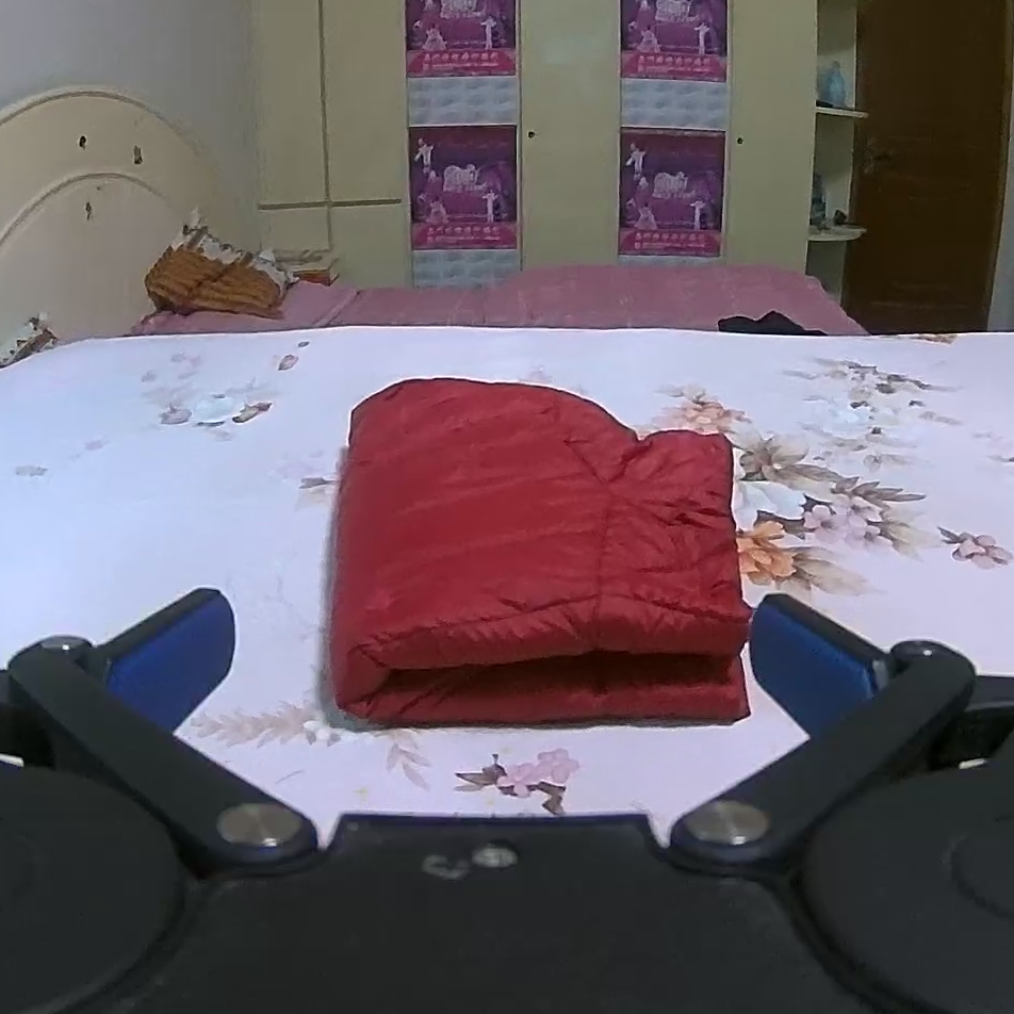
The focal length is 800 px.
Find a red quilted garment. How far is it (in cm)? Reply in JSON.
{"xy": [535, 563], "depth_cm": 40.8}
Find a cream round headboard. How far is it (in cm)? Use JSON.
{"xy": [49, 213], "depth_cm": 146.2}
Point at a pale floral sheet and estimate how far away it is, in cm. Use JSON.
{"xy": [937, 487], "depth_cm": 60.9}
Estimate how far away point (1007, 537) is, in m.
0.53
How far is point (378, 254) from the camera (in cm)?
287.2
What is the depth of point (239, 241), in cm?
254.3
